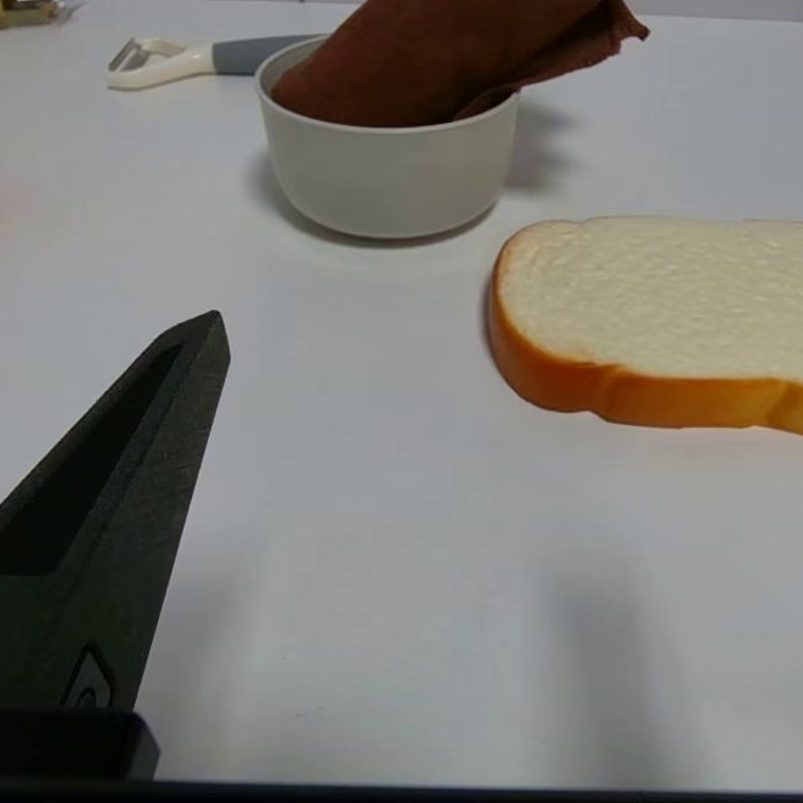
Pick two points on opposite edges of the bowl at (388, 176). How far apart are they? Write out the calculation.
Real span ≈ 10.6 cm
Edge pixels: (262, 112), (503, 186)
Span in the image = sqrt((503 - 262)^2 + (186 - 112)^2) = 252 px
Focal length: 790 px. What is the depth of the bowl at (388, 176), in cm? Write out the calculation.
Depth = focal length * real span / span in the image = 790 * 10.6 / 252 = 33.2 cm
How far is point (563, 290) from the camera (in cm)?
28.7
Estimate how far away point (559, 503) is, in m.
0.24
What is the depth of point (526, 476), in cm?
24.9
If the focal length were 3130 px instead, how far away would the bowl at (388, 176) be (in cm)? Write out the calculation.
Depth = focal length * real span / span in the image = 3130 * 10.6 / 252 = 131.7 cm
